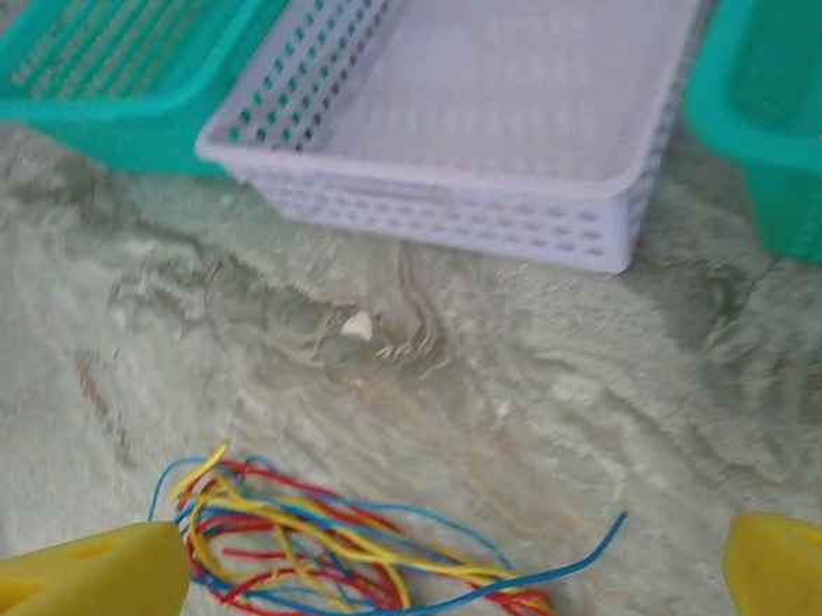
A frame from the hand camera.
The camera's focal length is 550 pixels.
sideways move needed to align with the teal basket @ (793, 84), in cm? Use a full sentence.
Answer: Lining my fingers up with the teal basket @ (793, 84) takes a sideways move of 16.6 cm to the right.
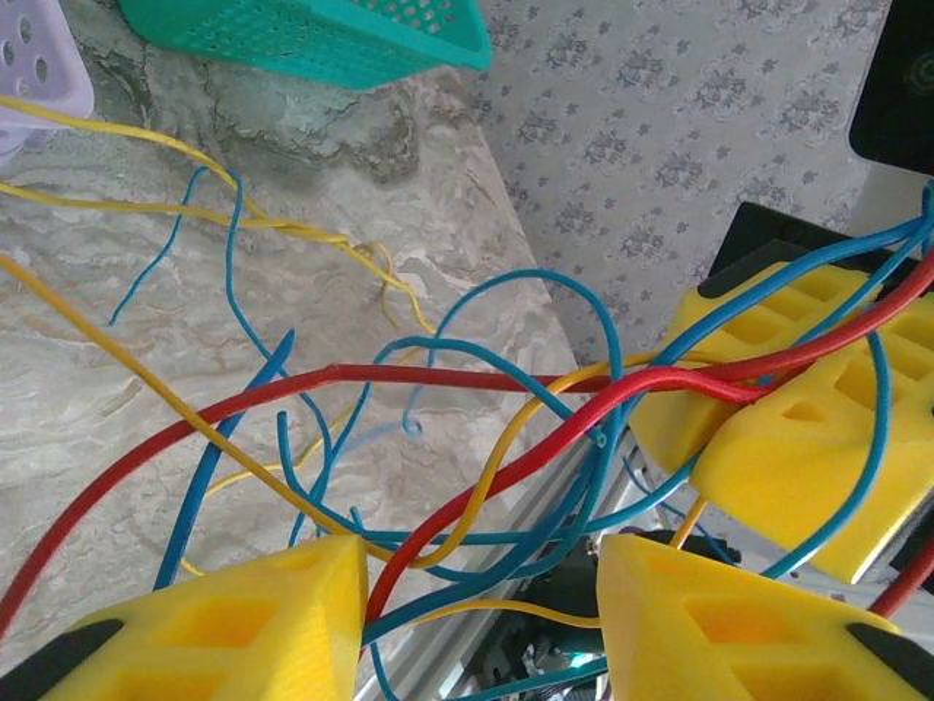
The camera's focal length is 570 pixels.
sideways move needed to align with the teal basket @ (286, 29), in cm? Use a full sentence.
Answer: Lining my fingers up with the teal basket @ (286, 29) takes a sideways move of 11.0 cm to the left.
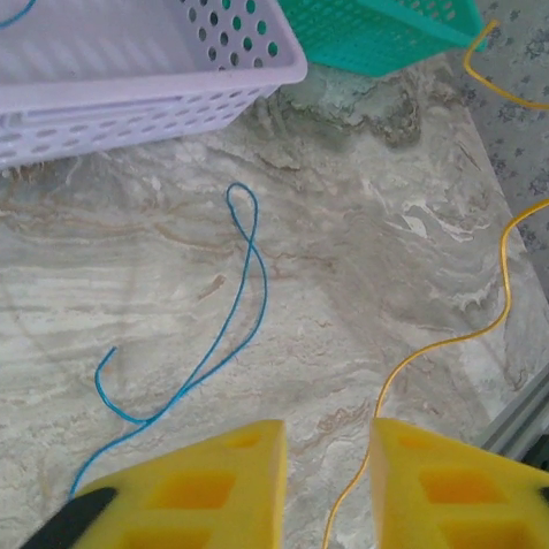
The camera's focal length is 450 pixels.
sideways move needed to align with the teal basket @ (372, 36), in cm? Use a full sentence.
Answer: Lining my fingers up with the teal basket @ (372, 36) takes a sideways move of 3.7 cm to the right.
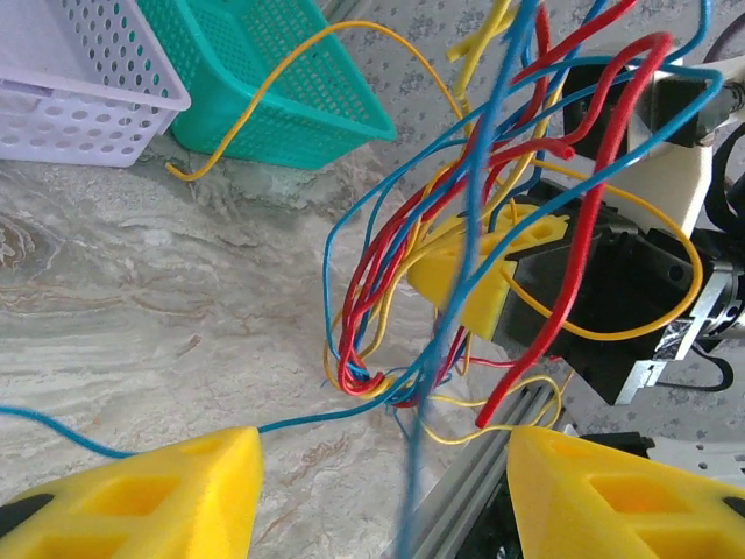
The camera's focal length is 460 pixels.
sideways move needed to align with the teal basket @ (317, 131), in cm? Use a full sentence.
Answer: Lining my fingers up with the teal basket @ (317, 131) takes a sideways move of 6.7 cm to the left.
